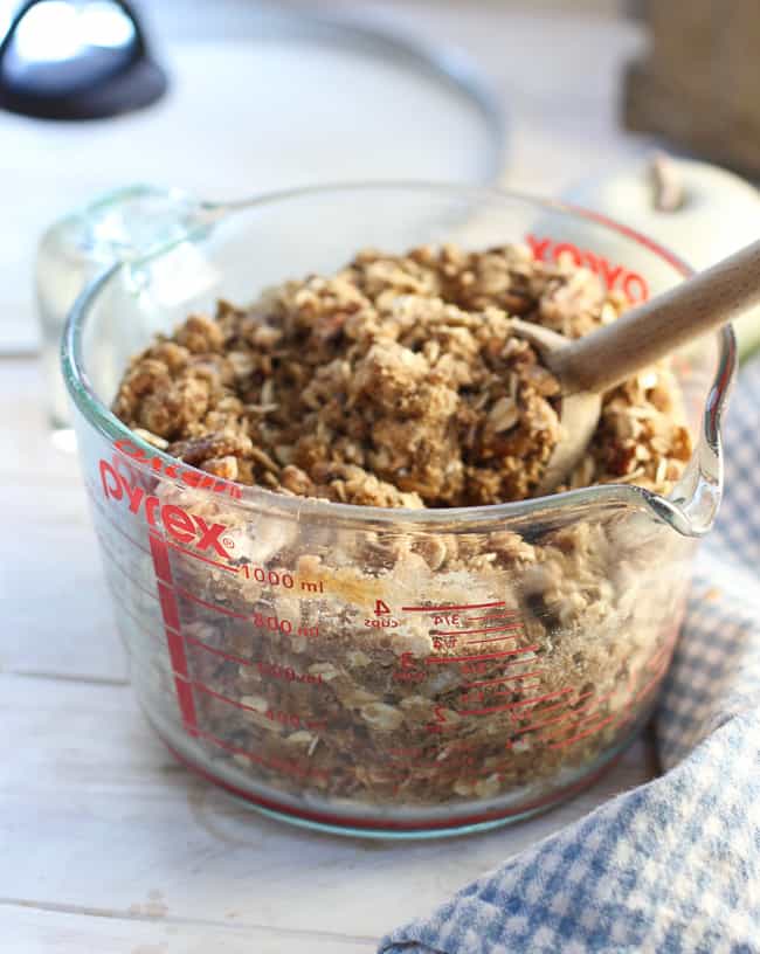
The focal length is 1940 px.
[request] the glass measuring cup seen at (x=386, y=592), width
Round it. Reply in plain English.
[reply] Around 17 centimeters, I'd say.
